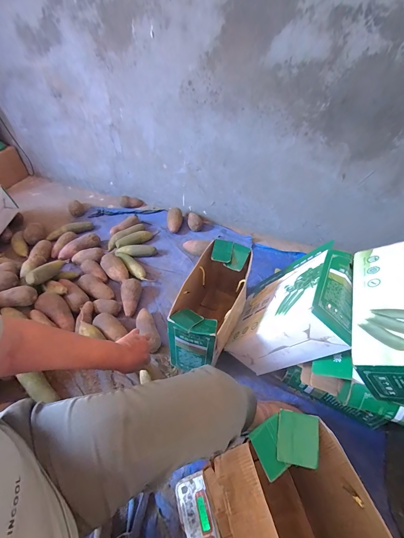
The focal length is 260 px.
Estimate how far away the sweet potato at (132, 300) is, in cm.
98.4
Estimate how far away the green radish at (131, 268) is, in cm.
111.4
